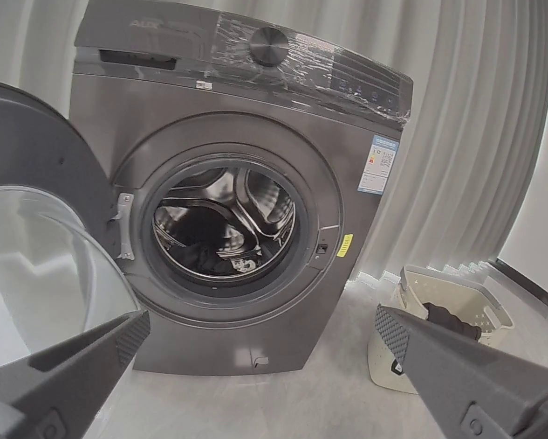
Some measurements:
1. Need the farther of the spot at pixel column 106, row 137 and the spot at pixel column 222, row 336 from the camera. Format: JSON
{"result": "spot at pixel column 222, row 336"}
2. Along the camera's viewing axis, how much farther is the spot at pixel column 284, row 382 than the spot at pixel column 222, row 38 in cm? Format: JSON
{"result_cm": 38.7}
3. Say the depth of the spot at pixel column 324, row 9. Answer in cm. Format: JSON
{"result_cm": 64.1}
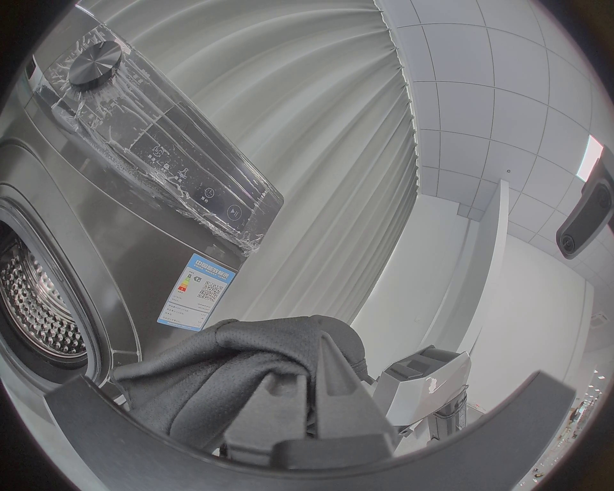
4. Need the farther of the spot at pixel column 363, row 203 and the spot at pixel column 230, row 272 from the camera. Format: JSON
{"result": "spot at pixel column 363, row 203"}
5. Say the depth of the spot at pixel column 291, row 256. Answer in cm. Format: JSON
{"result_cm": 92.9}
